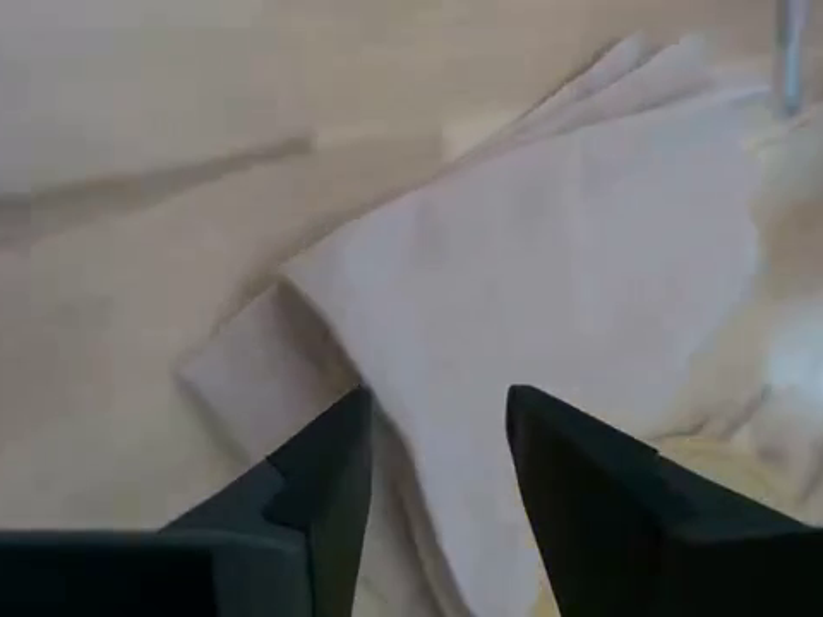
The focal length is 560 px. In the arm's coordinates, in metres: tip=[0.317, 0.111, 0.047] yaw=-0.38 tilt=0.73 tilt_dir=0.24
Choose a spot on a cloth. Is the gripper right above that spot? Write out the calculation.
Cloth: pixel (549, 273)
Going straight down, the gripper lands at: (318, 391)
Gap right in the image ≈ 0.092 m
Gap up in the image ≈ 0.038 m
Image right, in the arm's axes = (cos(yaw), sin(yaw)) = (cos(-0.38), sin(-0.38)) = (0.929, -0.371)
Image up, in the arm's axes = (-sin(yaw), cos(yaw)) = (0.371, 0.929)
Move = gap right * image right + gap up * image up = 0.092 * (0.929, -0.371) + 0.038 * (0.371, 0.929) = (0.100, 0.001) m
Target = tip + move = (0.317, 0.111) + (0.100, 0.001) = (0.417, 0.112) m
Length of the move = sqrt(0.100^2 + 0.001^2) = 0.100 m
Lined up (within 0.02 m)? 0.100 >= 0.02, so no
